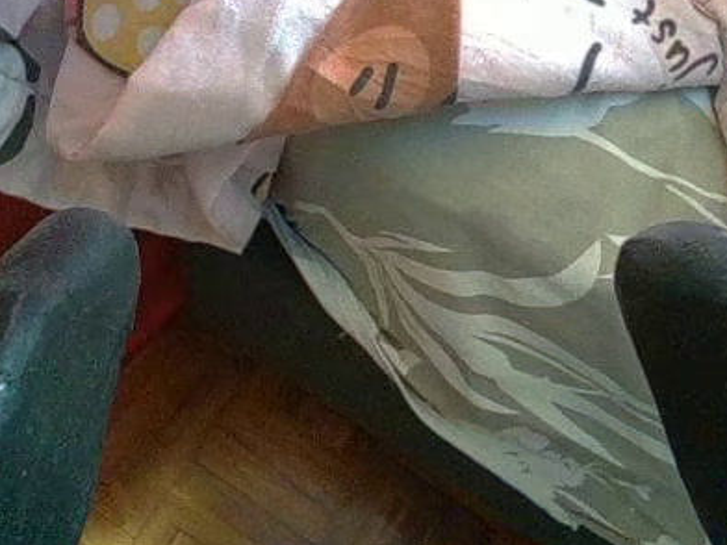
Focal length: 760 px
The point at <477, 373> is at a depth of 39.8 centimetres.
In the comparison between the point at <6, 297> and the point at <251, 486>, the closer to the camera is the point at <6, 297>.
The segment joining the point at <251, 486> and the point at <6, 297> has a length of 59.2 centimetres.
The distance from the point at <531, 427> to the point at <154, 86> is 27.2 centimetres.
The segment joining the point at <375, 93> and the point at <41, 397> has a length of 21.4 centimetres.
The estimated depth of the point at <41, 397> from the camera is 6.8 centimetres.
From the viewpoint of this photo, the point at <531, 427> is 41.5 centimetres away.
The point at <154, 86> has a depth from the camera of 25.4 centimetres.
